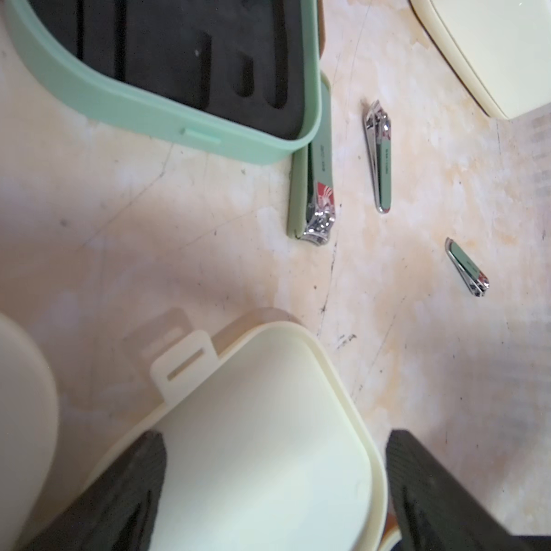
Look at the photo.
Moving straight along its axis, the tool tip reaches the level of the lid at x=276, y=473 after 14 millimeters.
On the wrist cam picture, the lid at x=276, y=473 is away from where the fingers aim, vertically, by 35 millimeters down.
